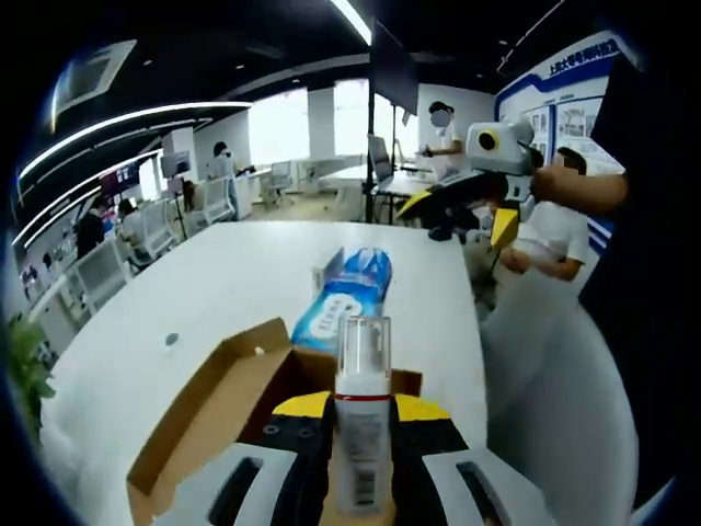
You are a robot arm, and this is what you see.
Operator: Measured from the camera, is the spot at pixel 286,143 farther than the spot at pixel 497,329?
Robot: Yes.
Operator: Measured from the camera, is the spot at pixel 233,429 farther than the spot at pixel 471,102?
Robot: No.
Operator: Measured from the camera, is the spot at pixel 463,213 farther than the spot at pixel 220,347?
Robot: Yes.
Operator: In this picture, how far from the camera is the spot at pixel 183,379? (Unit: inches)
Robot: ~11.6 in.
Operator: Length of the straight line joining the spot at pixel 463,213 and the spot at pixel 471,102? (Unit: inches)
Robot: ~119.1 in.
